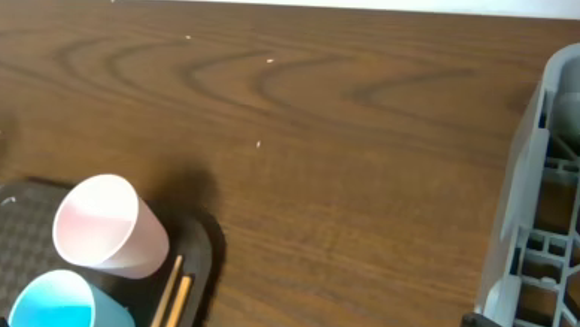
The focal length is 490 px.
Input: Estimate the distance that separates the pink cup at pixel (109, 226) and the surface at (242, 173). Report lengths in cm. Round it.
Output: approximately 13 cm
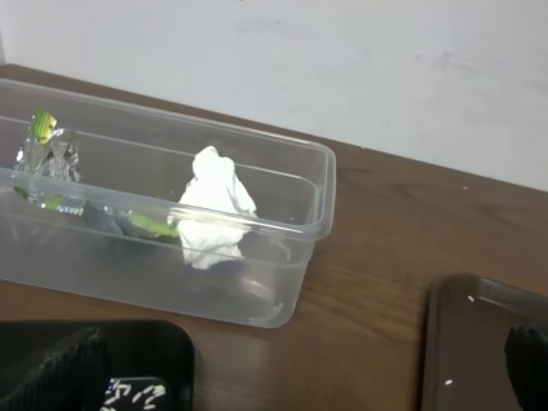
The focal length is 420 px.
Input: Estimate the distance that separates the surface at (490, 135) and the tub at pixel (281, 269). Report lengths in cm. Round it.
Output: approximately 44 cm
